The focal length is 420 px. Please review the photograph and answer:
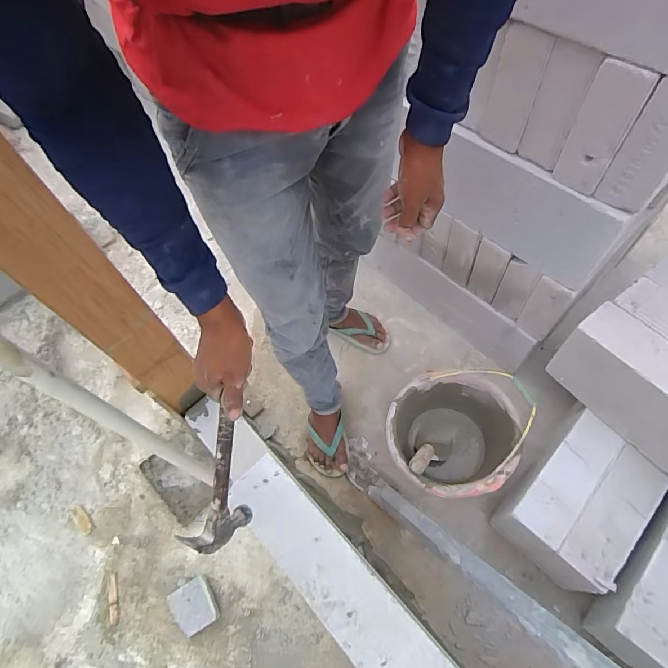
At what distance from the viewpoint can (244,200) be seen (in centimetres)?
53.0

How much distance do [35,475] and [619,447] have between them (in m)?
1.41

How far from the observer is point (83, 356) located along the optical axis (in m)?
1.28

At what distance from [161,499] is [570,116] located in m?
1.18

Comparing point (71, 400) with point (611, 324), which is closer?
point (71, 400)

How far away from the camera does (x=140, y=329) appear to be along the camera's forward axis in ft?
2.40

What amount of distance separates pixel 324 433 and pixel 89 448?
64.8 cm

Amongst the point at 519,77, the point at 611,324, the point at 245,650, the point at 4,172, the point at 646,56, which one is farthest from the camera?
the point at 245,650

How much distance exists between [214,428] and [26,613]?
0.60 metres

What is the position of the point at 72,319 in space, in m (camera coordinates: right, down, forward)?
(-0.393, -0.022, 0.625)

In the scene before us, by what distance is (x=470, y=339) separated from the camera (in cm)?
122.0

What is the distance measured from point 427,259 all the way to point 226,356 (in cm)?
80.1

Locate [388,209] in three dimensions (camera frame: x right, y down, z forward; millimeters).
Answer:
(81, -184, 616)

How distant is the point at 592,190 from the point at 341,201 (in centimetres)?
41.7

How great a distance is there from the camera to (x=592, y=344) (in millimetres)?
810

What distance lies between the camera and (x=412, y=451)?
1037 millimetres

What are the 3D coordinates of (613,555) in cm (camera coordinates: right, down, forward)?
(51.0, 40.4, 75.9)

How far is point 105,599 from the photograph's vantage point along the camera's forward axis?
3.146 ft

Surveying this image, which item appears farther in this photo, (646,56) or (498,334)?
(498,334)

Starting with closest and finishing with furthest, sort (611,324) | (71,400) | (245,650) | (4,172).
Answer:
(71,400) → (4,172) → (611,324) → (245,650)

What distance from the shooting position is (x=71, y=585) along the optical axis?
0.97 metres

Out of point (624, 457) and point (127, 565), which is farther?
point (127, 565)

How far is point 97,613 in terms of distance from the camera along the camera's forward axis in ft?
3.10
